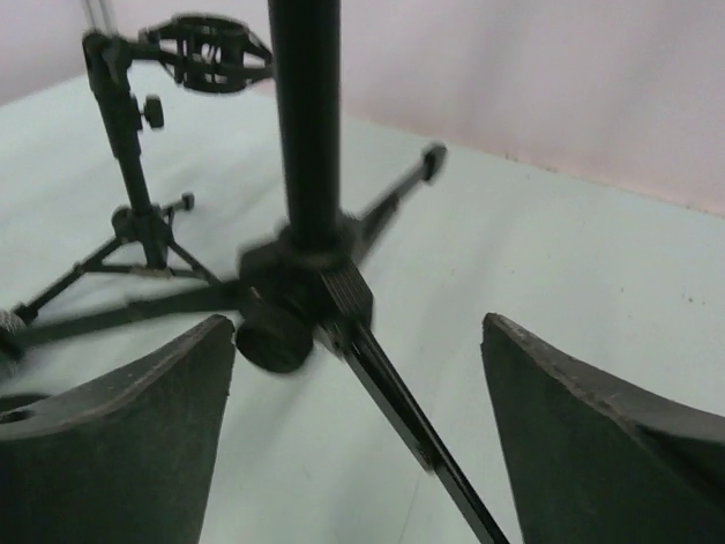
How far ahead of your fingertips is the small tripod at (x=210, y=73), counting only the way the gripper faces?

About 22.1 centimeters.

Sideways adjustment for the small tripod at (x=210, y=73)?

Maybe 9.7 centimeters to the left.

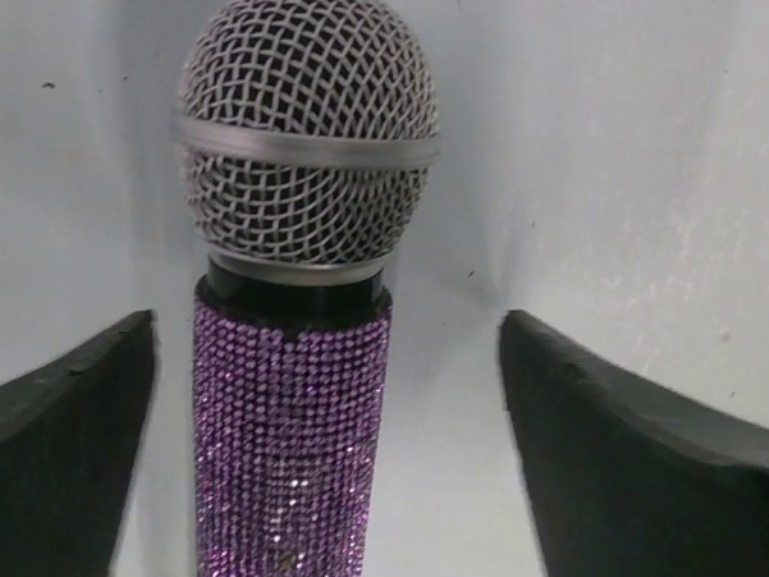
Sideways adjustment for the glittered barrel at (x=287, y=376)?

Maybe 0.7 centimeters to the left.

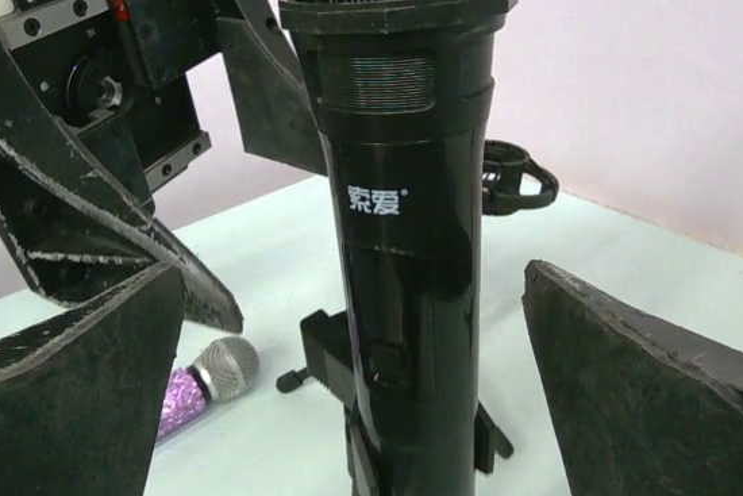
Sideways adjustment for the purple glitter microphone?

Maybe 11.3 centimeters to the left.

